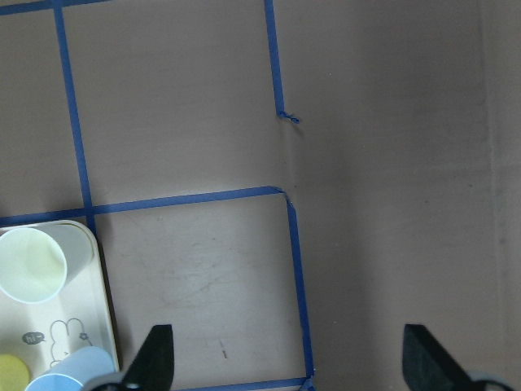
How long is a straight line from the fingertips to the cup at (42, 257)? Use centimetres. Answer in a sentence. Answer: Right now, the cup at (42, 257) is 40.6 centimetres from the gripper tips.
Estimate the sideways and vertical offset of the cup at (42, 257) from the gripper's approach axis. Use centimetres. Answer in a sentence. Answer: To center the cup at (42, 257) on the tool axis, the gripper moves 28.1 centimetres left and 4.8 centimetres down.
